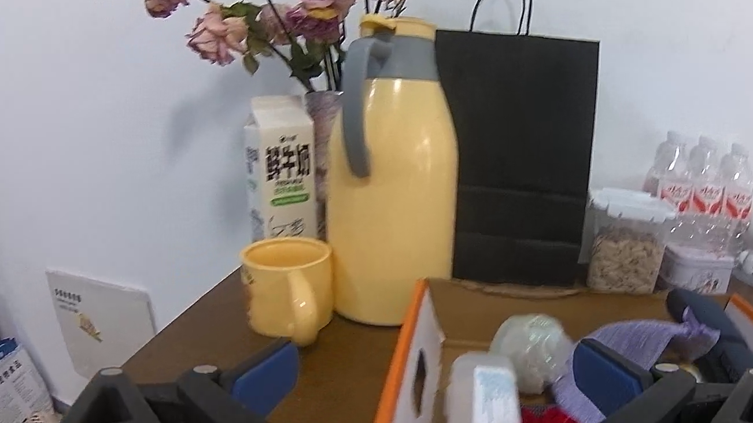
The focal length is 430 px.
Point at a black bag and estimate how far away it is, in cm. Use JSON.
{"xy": [521, 94], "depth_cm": 51.3}
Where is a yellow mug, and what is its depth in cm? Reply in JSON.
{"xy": [287, 277], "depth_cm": 38.3}
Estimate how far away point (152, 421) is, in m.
0.064
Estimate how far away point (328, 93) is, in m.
0.514
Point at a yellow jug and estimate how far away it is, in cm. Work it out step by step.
Pixel: (392, 174)
Edges: (329, 168), (456, 173)
Span in the image = √((456 − 329)² + (173 − 168)²) = 127 px
Real span ≈ 13.0 cm
Depth = focal length × real span / span in the image = 430 × 13.0 / 127 = 44.0 cm
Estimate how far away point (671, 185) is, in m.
0.583
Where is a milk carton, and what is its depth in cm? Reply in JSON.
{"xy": [280, 130], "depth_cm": 48.2}
